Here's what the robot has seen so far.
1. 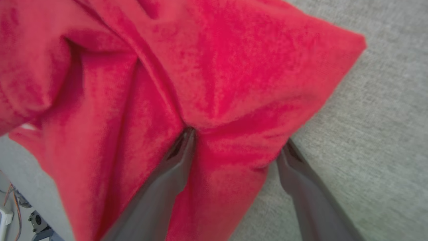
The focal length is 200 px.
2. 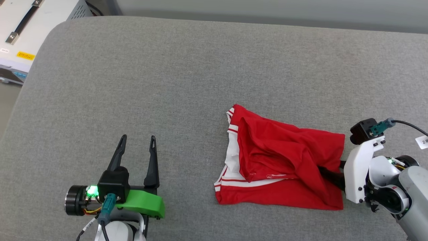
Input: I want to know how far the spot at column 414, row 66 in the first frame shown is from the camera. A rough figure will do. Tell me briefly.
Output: It's 6 centimetres away.
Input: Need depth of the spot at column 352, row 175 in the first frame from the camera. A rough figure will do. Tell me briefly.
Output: It's 7 centimetres away.
